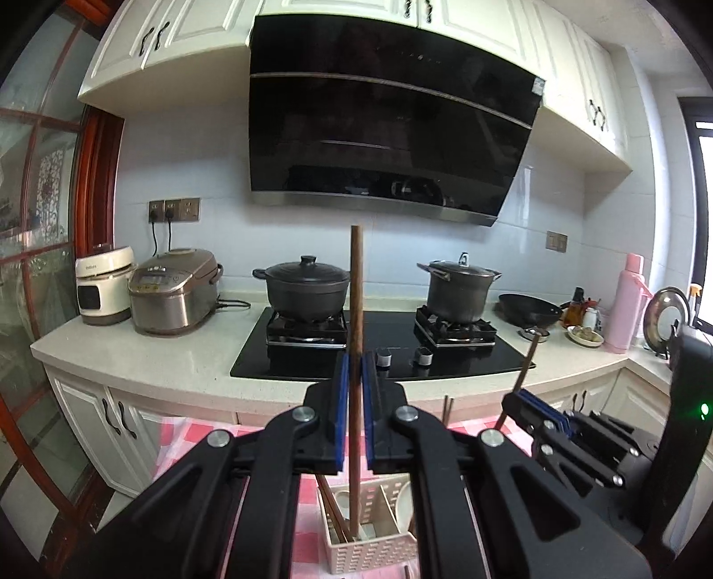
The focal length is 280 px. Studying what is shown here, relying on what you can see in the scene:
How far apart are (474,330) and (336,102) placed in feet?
2.544

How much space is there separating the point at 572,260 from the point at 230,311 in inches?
66.06

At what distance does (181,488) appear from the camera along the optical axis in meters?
0.043

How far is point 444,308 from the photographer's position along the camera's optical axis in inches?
30.57

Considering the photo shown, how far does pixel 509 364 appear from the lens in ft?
2.161

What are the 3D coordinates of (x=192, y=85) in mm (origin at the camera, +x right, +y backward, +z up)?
(-585, -646, 733)

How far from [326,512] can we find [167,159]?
122.5cm

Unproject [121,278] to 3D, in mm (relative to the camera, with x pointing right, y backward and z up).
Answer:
(-766, -656, 39)

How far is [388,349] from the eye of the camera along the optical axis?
728 mm

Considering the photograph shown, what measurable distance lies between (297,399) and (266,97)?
2.532ft

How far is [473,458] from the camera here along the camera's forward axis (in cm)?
6.1

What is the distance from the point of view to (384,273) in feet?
3.526

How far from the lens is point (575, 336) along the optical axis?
0.811 m

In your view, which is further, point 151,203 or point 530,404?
point 151,203

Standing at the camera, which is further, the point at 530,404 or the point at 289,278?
the point at 289,278

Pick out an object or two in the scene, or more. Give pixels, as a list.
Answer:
- cream perforated plastic utensil basket [370, 551]
- long brown wooden chopstick [355, 285]

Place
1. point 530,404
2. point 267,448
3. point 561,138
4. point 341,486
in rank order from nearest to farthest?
point 267,448
point 530,404
point 341,486
point 561,138

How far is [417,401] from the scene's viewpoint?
51.8 centimetres
